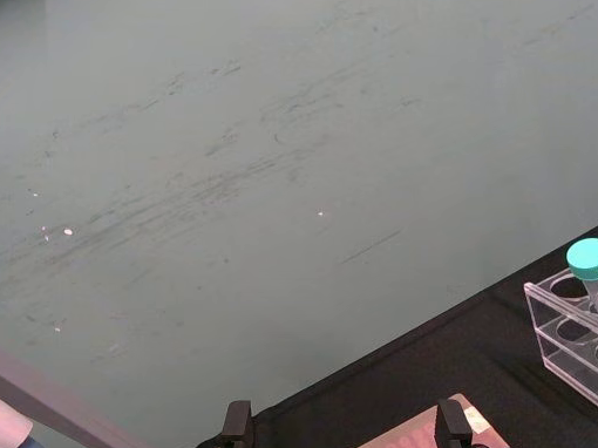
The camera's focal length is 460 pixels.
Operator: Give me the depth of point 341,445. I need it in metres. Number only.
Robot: 0.407
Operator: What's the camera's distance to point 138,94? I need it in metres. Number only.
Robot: 0.604
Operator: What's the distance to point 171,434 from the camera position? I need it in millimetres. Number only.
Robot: 693
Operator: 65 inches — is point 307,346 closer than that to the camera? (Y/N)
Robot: Y.
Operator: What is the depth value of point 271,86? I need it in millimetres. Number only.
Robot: 640
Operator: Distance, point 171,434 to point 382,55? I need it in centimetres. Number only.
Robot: 64.2
